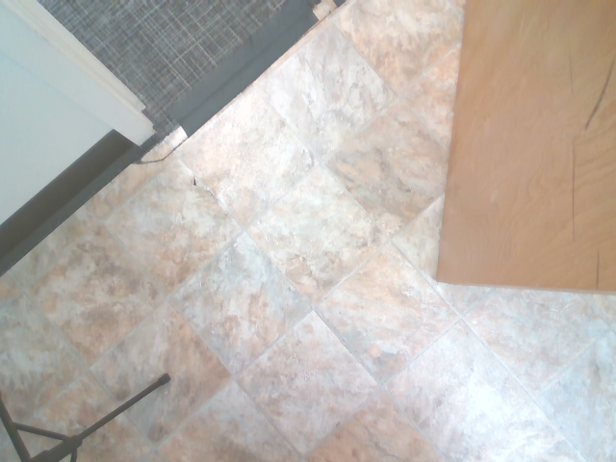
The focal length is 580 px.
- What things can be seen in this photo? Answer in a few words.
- Tiled floor, wooden panel, dark metal stand leg, grey woven surface, white panel
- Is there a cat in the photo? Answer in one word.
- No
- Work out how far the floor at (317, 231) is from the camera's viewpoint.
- 1.30 m.
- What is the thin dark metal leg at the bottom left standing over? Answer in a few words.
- The tiled floor
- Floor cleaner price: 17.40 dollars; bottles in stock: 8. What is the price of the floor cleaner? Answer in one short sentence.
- The floor cleaner costs 17.40 dollars.
